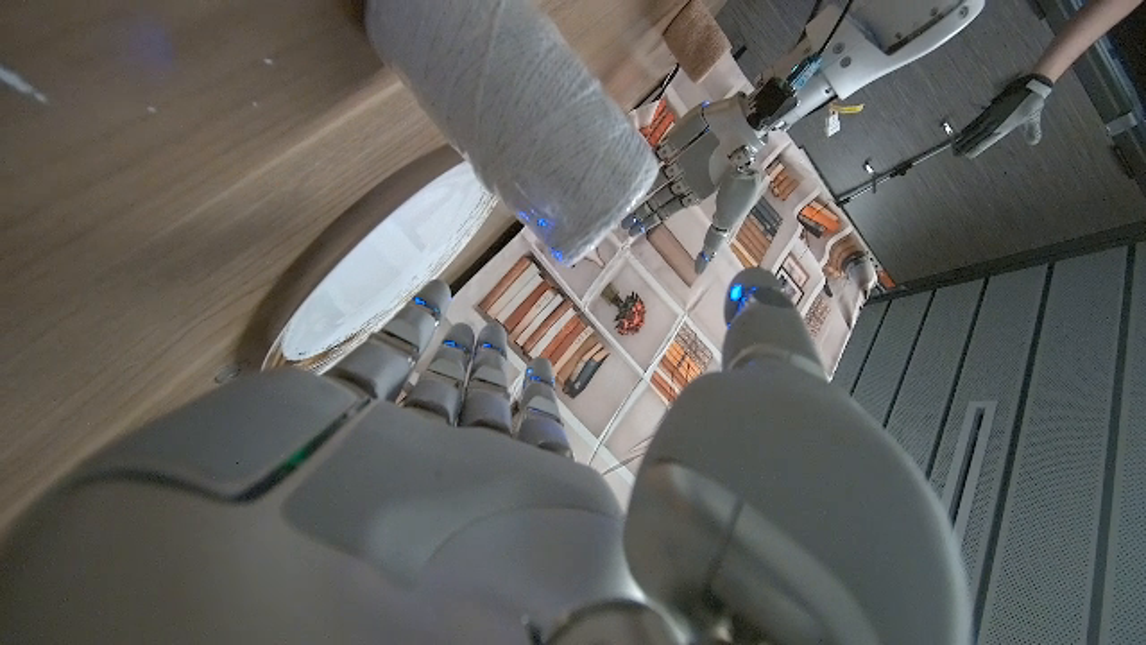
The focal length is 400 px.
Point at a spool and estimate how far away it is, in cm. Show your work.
Position in the image: (514, 110)
Edges: (454, 146), (571, 49)
Apparent size = √((571 - 454)² + (146 - 49)²) = 152 px
Actual size ≈ 4.7 cm
Depth = focal length × actual size / apparent size = 400 × 4.7 / 152 = 12.4 cm
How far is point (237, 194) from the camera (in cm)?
14.3
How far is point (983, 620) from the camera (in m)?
1.072
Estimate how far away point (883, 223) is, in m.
1.963
